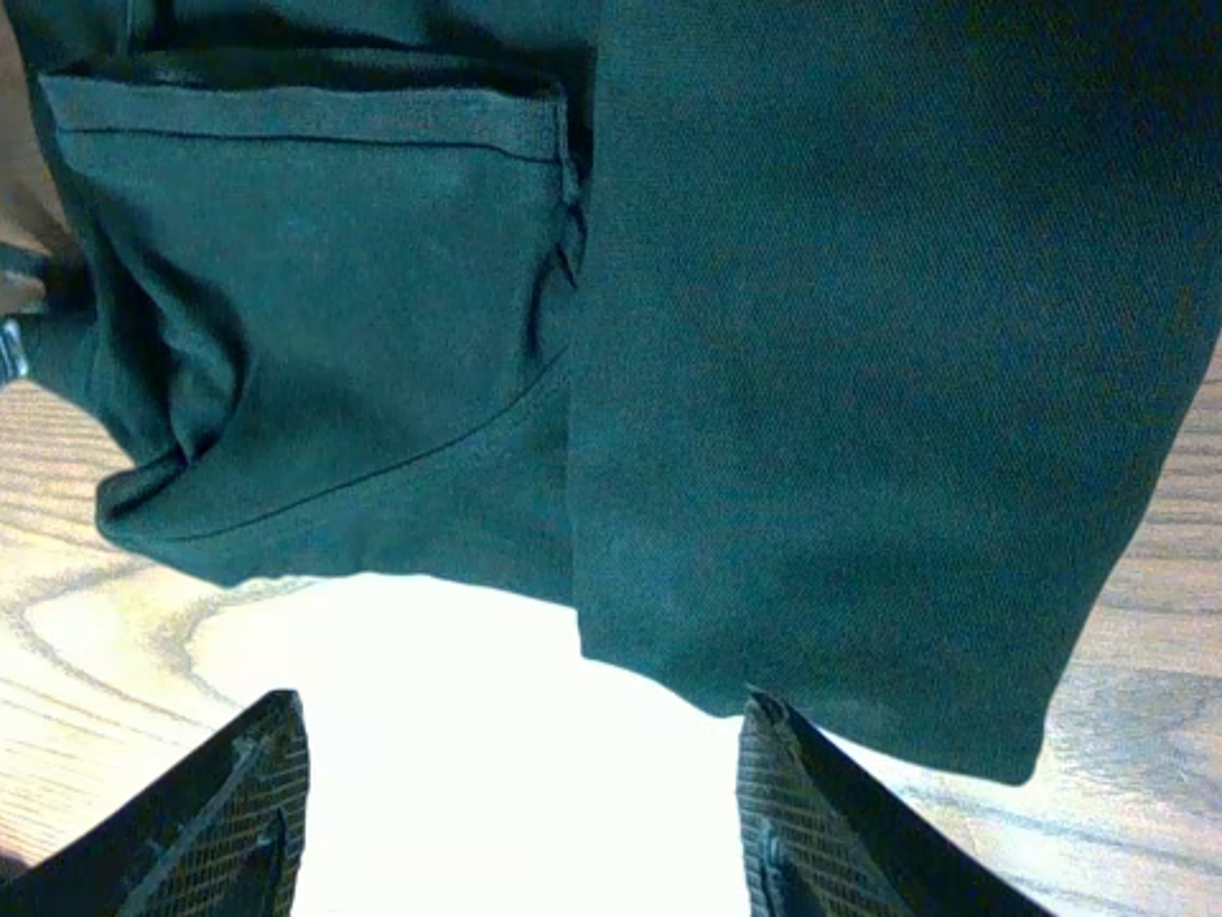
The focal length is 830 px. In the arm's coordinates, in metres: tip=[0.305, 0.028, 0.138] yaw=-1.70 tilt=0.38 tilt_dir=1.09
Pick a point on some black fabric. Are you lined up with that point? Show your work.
Black fabric: at (665, 314)
Spot straight below the gripper: (691, 475)
Offset right in the image ≈ -0.009 m
Offset up in the image ≈ 0.036 m
Image right, in the arm's axes = (cos(yaw), sin(yaw)) = (cos(-1.70), sin(-1.70)) = (-0.129, -0.992)
Image up, in the arm's axes = (-sin(yaw), cos(yaw)) = (0.992, -0.129)
Move = offset right · image right + offset up · image up = -0.009 · (-0.129, -0.992) + 0.036 · (0.992, -0.129) = (0.037, 0.004) m
New position = tip + move = (0.305, 0.028) + (0.037, 0.004) = (0.342, 0.032) m
Distance to move = √(0.037² + 0.004²) = 0.037 m
Lined up (within 0.02 m)? 0.037 ≥ 0.02, so no
